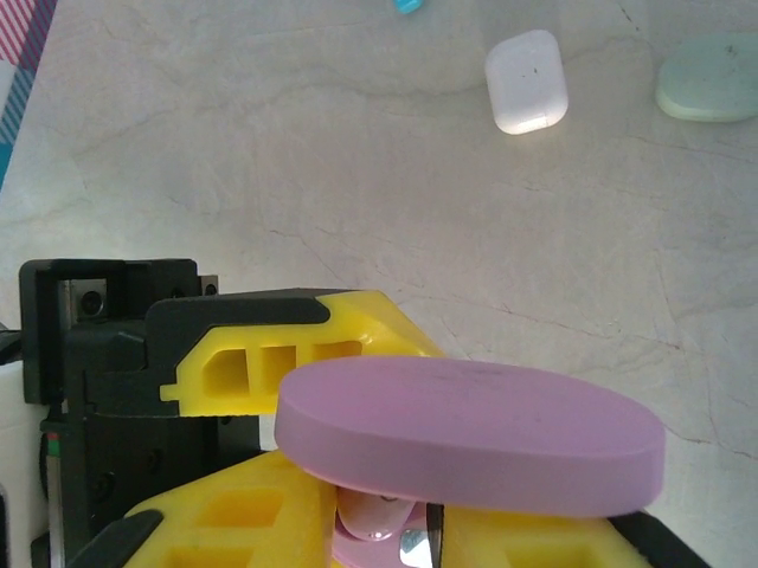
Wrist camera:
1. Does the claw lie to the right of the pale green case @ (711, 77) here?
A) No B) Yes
A) No
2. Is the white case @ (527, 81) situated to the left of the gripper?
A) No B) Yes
A) No
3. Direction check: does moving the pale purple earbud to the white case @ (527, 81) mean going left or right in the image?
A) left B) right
B) right
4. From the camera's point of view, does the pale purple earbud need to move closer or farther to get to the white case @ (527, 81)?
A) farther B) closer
A) farther
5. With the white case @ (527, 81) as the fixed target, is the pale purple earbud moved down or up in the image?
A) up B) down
A) up
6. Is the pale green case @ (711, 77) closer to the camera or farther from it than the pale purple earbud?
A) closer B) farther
B) farther
